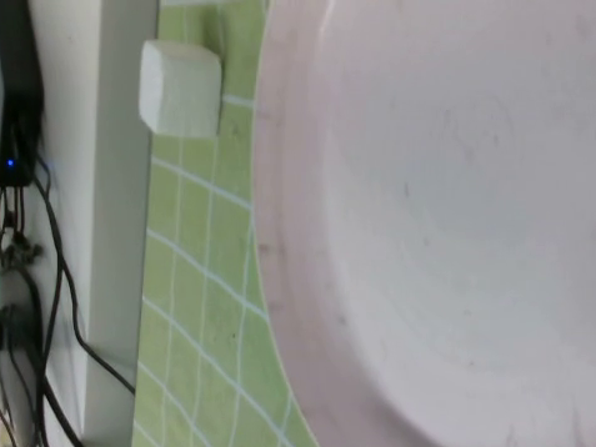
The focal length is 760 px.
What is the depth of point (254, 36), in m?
0.287
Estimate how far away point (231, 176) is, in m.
0.314
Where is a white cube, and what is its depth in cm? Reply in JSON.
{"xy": [181, 74], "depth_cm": 31.0}
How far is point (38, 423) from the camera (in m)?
0.627
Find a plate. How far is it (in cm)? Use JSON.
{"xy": [520, 215], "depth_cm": 17.1}
